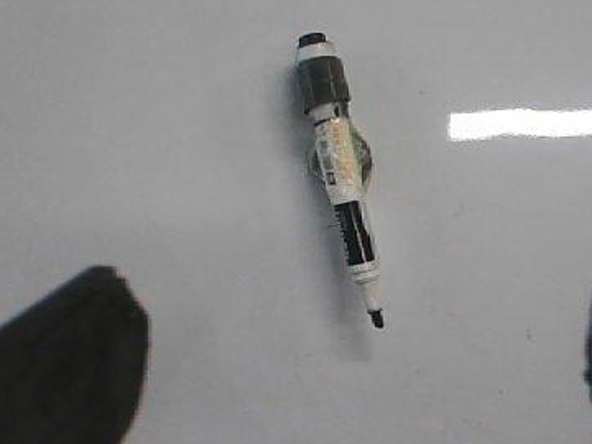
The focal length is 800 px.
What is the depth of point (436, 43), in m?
0.398
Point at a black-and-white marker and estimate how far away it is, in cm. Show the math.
Pixel: (342, 181)
Opposite edges: (302, 37), (377, 280)
Apparent span = sqrt((377 - 302)^2 + (280 - 37)^2) = 254 px
True span ≈ 11.8 cm
Distance = focal length * true span / apparent span = 800 * 11.8 / 254 = 37.2 cm
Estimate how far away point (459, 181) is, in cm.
39.5
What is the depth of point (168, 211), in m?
0.402
